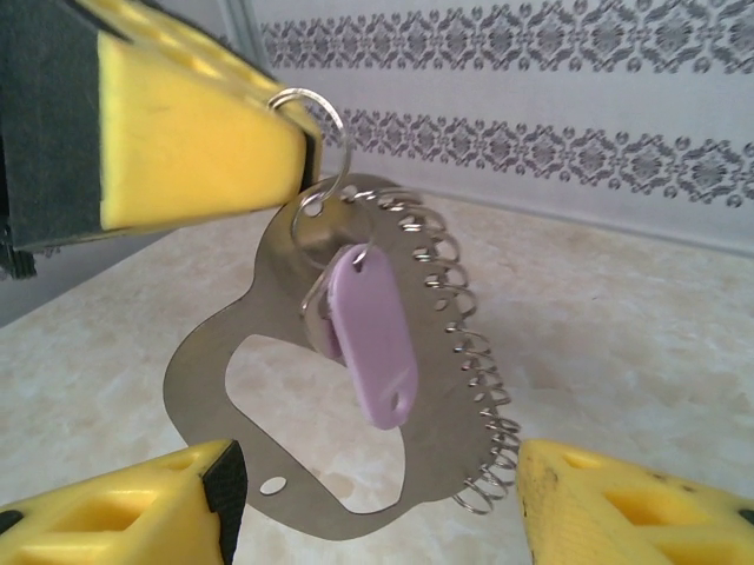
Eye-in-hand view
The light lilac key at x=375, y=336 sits 0.03 metres from the gripper's fingertips.
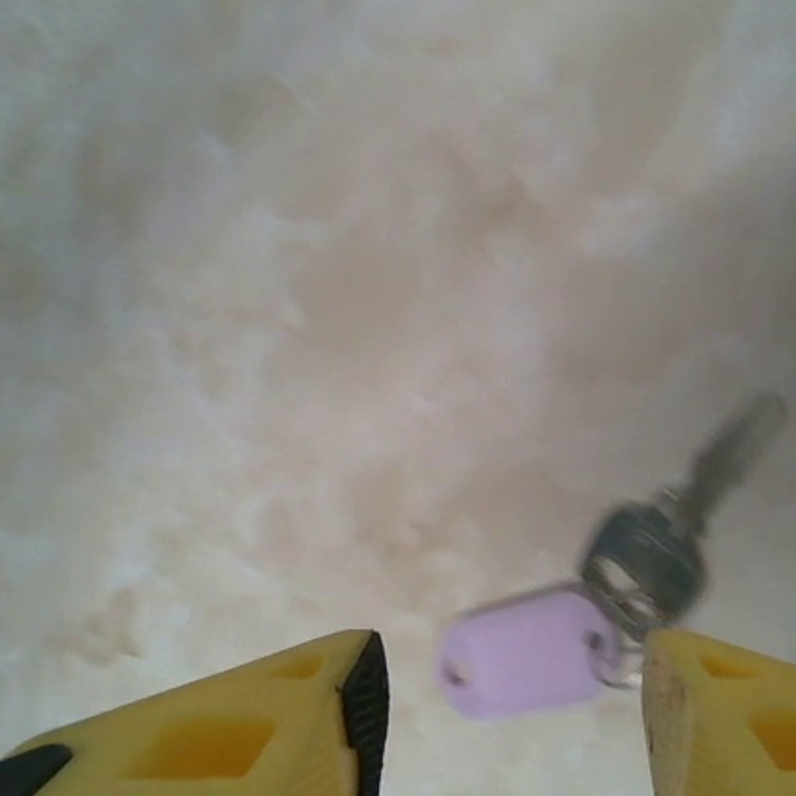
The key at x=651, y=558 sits 0.06 metres from the gripper's fingertips.
